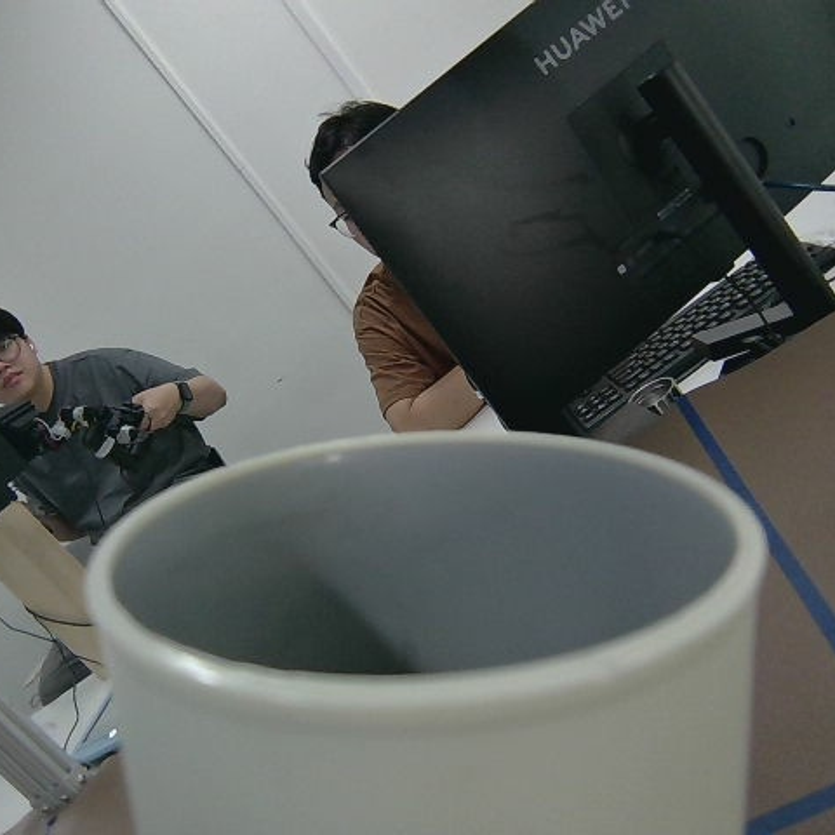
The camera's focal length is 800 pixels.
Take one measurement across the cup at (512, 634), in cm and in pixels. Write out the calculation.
Real size ~ 7.5 cm
Endpoints: (101, 634), (752, 634)
Size in pixels = 752 - 101 = 651 px
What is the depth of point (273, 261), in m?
2.63
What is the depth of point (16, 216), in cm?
266.3
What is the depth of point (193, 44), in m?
2.44
